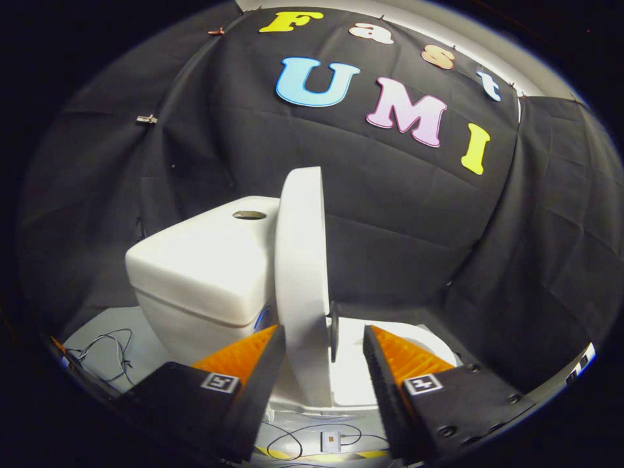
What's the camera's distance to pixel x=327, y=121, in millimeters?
Approx. 725 mm.
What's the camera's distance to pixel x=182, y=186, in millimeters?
Approx. 835 mm.
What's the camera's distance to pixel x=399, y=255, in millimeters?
Approx. 991 mm.
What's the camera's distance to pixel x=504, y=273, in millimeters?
Approx. 770 mm.
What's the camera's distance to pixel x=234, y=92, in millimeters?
Approx. 648 mm.
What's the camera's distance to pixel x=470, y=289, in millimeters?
Approx. 982 mm.
